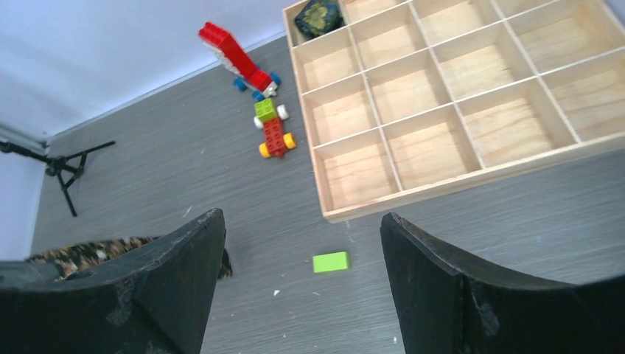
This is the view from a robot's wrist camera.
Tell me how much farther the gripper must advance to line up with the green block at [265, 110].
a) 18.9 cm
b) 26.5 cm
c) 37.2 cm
c
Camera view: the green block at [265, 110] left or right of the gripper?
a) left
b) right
a
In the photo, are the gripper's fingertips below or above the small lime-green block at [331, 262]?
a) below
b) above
b
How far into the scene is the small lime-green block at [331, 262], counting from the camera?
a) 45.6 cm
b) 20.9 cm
a
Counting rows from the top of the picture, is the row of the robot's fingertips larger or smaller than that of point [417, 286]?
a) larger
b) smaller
b
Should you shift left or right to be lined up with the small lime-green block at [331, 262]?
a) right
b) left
a
